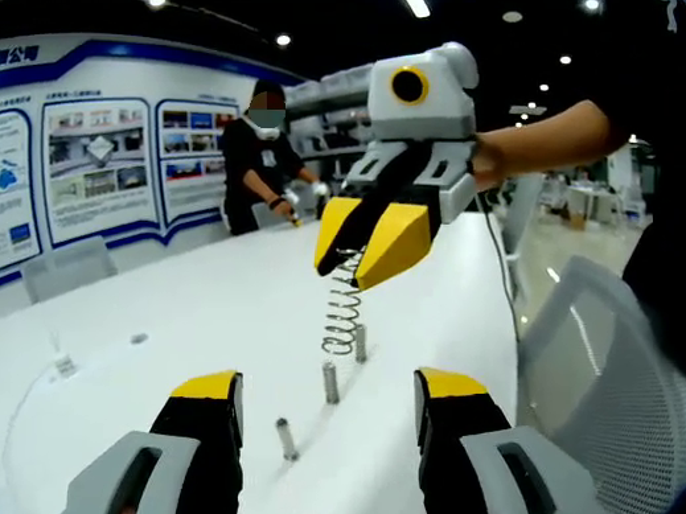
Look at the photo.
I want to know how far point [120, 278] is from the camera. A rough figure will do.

76 centimeters

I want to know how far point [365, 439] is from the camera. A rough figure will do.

25 centimeters

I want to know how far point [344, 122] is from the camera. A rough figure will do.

367 centimeters

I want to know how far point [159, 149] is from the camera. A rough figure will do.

181 centimeters

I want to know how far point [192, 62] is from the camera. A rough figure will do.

187 centimeters

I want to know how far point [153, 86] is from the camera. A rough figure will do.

161 centimeters

